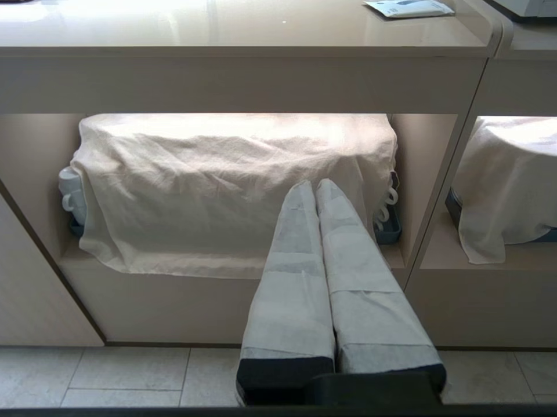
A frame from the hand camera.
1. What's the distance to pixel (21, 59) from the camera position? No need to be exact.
Looks like 54 cm.
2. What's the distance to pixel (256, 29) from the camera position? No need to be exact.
Looks like 57 cm.
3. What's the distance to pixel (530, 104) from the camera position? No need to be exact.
Looks like 57 cm.
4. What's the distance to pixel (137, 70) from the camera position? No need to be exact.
Looks like 54 cm.
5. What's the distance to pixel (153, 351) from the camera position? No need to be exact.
Looks like 114 cm.
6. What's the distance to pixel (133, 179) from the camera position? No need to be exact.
Looks like 84 cm.
